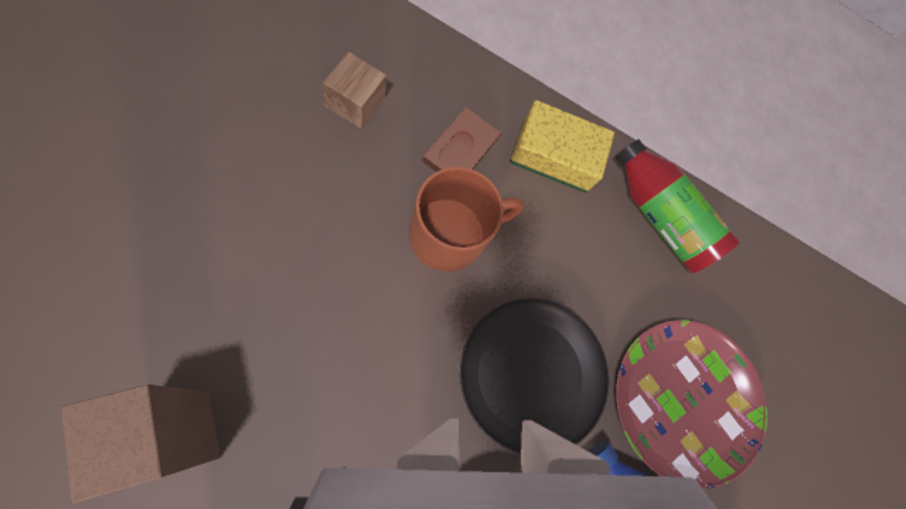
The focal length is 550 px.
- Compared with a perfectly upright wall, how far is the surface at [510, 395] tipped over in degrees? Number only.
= 90
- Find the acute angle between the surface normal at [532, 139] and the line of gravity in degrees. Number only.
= 1
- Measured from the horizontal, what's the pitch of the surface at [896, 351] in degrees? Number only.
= 0
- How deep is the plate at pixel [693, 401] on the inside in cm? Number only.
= 1.3
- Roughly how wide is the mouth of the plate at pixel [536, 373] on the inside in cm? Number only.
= 13.9
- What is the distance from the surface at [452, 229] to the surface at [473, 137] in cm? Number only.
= 10.0
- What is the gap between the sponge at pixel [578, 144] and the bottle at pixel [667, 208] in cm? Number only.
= 1.2
